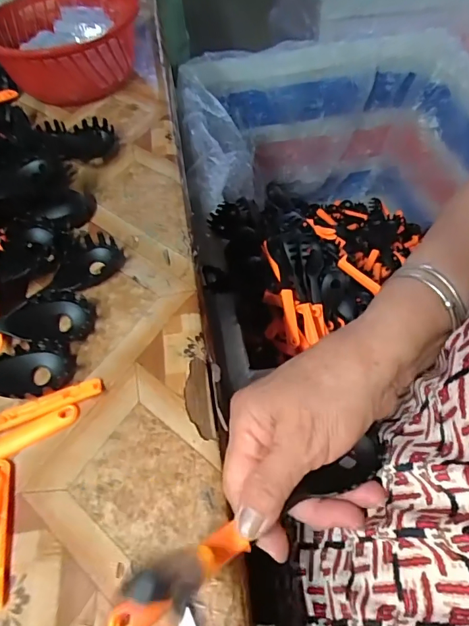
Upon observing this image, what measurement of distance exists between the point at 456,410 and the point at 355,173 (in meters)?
1.206

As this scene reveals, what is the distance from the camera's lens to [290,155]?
120.0 cm

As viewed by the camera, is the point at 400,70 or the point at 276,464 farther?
the point at 400,70

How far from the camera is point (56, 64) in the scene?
441 millimetres

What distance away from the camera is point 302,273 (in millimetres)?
596

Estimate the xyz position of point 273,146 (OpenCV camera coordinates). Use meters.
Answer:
(0.106, -0.452, 1.177)

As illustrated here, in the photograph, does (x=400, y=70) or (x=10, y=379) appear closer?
(x=10, y=379)

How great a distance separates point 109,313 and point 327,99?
997 millimetres

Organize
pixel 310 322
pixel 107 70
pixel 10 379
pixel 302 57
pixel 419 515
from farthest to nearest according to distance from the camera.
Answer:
1. pixel 302 57
2. pixel 310 322
3. pixel 107 70
4. pixel 10 379
5. pixel 419 515

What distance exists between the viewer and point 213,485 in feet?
0.862

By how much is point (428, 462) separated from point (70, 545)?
19.3cm

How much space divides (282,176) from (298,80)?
0.778ft

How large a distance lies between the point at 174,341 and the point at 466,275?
0.197 meters

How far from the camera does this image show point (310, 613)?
11.31 inches

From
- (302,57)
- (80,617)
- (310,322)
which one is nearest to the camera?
(80,617)

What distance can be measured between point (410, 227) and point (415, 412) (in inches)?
39.27

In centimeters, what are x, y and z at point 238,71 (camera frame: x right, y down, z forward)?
(0.9, -60.0, 106.5)

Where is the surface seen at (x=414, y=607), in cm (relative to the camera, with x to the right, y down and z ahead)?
(7.9, 12.9, 20.4)

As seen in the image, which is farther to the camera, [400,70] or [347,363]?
[400,70]

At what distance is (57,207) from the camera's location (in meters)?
0.376

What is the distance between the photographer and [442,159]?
1.062 m

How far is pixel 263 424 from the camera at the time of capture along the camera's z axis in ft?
0.796

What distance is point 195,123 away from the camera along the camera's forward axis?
33.58 inches
